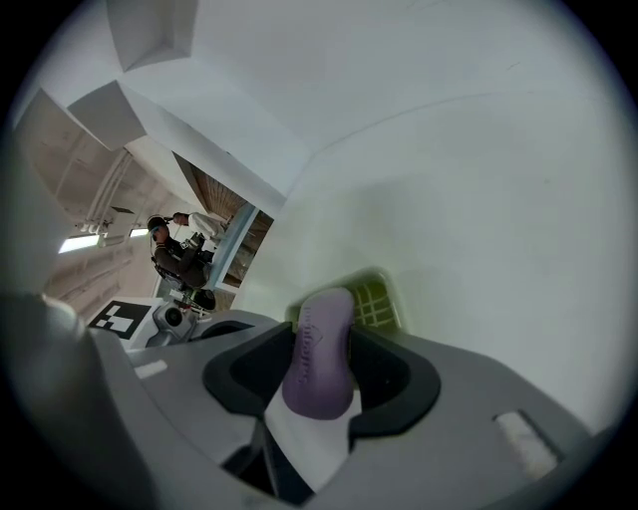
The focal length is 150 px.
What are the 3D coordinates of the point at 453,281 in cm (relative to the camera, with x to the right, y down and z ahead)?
(10.1, 2.3, 9.3)

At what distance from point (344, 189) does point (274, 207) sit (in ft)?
1.401

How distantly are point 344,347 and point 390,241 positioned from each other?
109mm

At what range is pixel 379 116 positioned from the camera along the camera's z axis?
0.844 ft

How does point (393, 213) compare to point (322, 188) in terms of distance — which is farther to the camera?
point (322, 188)

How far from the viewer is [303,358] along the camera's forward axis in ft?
0.266

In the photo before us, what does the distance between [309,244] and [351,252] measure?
8.5 centimetres

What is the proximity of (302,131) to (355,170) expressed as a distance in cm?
28.4

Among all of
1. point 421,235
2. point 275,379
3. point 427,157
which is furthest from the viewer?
point 427,157

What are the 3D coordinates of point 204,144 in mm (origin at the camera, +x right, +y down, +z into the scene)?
(-335, -308, 313)

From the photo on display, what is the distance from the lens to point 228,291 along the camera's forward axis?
1019 mm

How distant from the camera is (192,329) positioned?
0.110m

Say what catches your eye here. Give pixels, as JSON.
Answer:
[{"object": "green soap dish", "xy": [377, 300]}]

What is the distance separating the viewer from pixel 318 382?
7.3cm

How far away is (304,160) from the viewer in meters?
0.447

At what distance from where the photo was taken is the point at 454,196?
4.60 inches

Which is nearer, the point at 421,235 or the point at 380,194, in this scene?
the point at 421,235

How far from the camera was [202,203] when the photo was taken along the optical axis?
2.564 meters
